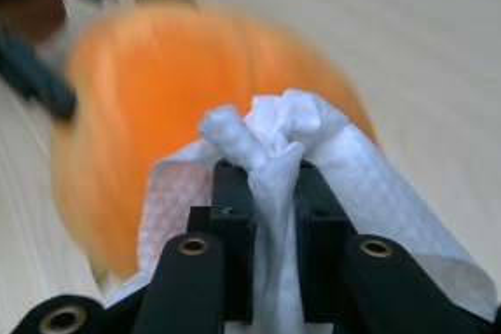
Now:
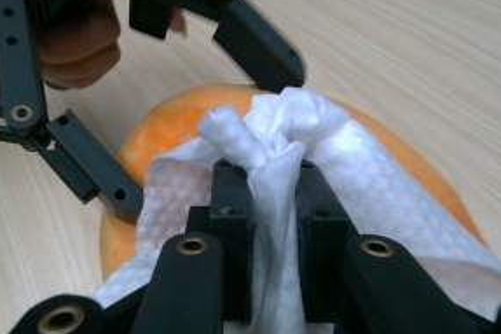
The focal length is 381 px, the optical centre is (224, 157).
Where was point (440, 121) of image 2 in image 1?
[387, 70]
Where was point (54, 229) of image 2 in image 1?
[12, 195]
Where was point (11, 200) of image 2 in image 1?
out of view
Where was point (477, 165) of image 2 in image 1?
[420, 107]
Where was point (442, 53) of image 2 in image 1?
[394, 7]
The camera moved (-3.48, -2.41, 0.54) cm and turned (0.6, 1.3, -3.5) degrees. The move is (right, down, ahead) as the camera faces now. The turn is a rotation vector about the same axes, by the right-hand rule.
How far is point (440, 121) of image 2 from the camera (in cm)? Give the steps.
Match in image 1: (387, 70)
Lens distortion: small
Corrected for the turn = (387, 70) rotated by (-0.6, -1.3, 3.5) degrees = (381, 85)
Parallax in x = 381 − 440 = -59 px
Pixels from centre = 381 − 224 = 157 px
Depth = (focal length × move right − pixels from centre × move ahead) ÷ parallax = (381 × (-3.48) − 157 × 0.54) ÷ (-59) = (-1325.88 − 84.78) ÷ (-59) = -1410.66 ÷ (-59) = 23.9 cm
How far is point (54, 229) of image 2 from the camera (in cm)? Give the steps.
Match in image 1: (12, 195)
Lens distortion: small
Corrected for the turn = (12, 195) rotated by (-0.6, -1.3, 3.5) degrees = (-2, 186)
Parallax in x = -2 − 54 = -56 px
Pixels from centre = -2 − 224 = -226 px
Depth = (focal length × move right − pixels from centre × move ahead) ÷ parallax = (381 × (-3.48) − (-226) × 0.54) ÷ (-56) = (-1325.88 − (-122.04)) ÷ (-56) = -1203.84 ÷ (-56) = 21.5 cm
